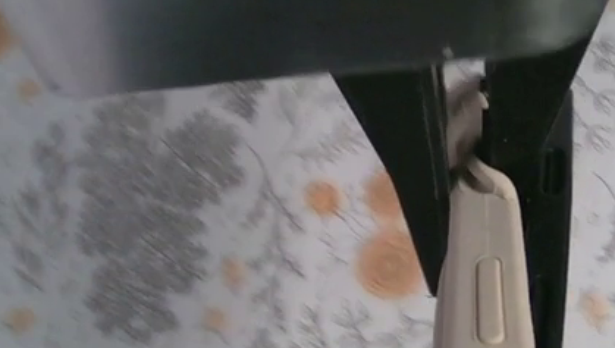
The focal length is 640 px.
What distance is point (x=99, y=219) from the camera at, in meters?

Depth: 0.394 meters.

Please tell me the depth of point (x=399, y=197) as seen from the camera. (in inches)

I'd estimate 4.7 inches.

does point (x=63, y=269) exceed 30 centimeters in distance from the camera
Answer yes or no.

yes

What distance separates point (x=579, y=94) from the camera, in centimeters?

Maybe 35.9 centimeters.

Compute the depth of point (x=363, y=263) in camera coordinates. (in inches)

It's 14.1 inches away.

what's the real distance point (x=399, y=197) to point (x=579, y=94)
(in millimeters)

Around 284 millimeters.

